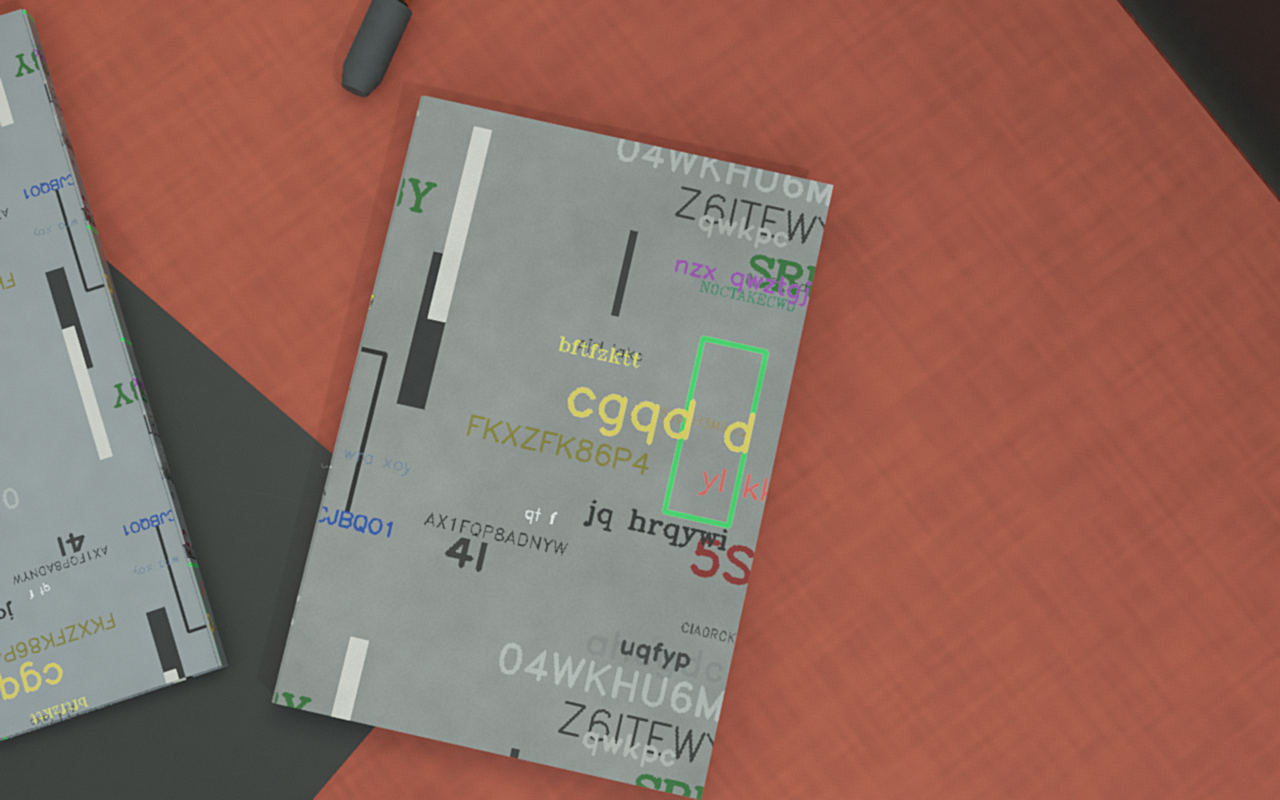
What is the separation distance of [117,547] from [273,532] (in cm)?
5.2

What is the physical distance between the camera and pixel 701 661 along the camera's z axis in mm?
665

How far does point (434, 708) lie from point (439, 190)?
0.18m

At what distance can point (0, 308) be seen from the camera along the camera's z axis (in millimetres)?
685

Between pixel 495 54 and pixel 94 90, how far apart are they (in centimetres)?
14.3

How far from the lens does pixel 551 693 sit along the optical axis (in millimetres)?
663

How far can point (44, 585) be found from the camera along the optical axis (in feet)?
2.21

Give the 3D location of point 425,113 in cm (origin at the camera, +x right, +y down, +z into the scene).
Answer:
(-7.4, -9.9, 69.0)

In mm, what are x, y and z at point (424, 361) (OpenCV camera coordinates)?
(-73, -13, 678)

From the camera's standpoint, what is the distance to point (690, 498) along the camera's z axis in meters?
0.67

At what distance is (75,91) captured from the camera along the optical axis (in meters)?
0.71

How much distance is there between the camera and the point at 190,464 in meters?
0.69

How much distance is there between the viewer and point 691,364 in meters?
0.68

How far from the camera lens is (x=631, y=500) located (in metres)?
0.67

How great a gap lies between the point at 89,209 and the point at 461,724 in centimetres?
22.3

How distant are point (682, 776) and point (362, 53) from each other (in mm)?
272

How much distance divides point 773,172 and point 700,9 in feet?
0.23

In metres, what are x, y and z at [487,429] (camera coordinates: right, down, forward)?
(-0.052, 0.010, 0.675)
